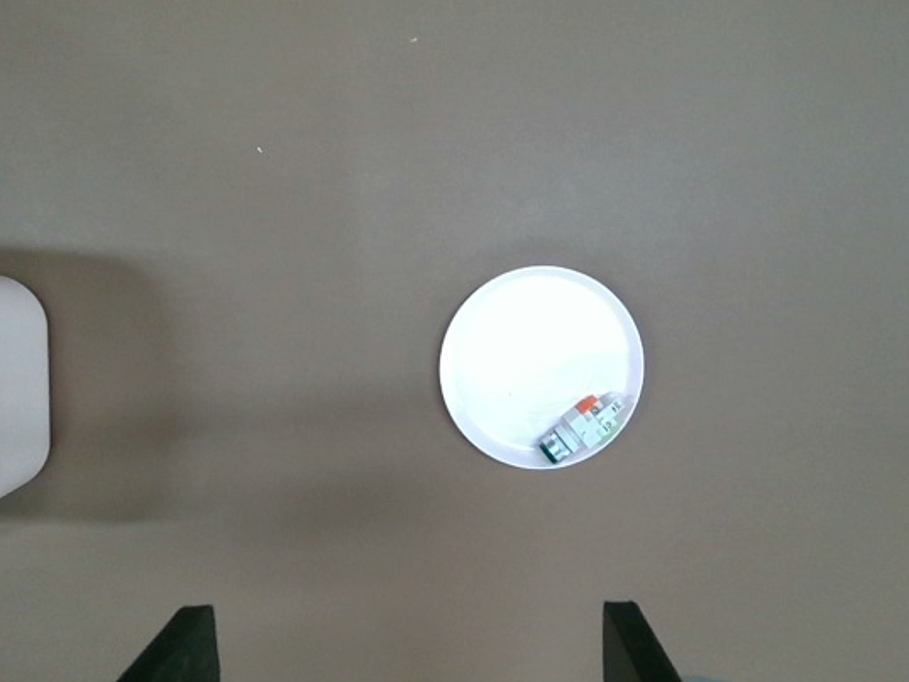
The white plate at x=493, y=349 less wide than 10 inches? yes
